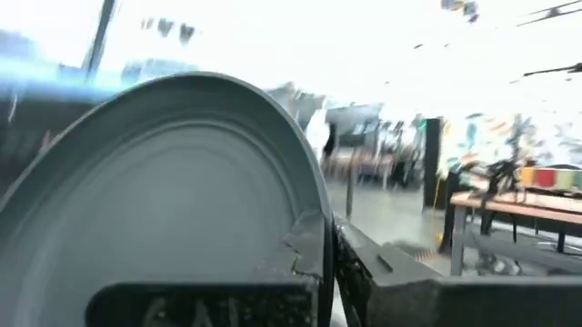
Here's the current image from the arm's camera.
The z-distance from the camera to the point at (x=384, y=113) is 4.2 m.
The 3D distance between the point at (x=396, y=70) and the point at (x=416, y=101) comes to 0.5 m.
The z-distance from the camera to the point at (x=416, y=101) is 4.2 m.
